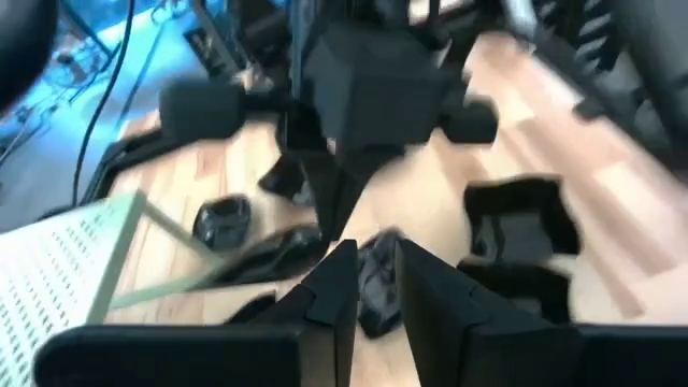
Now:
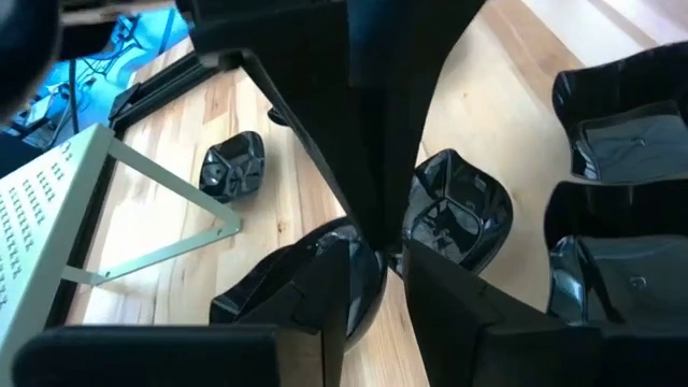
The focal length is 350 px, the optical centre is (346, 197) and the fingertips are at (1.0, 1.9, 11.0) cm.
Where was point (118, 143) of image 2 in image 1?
[145, 200]
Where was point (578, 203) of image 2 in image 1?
[474, 273]
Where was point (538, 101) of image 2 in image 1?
[455, 198]
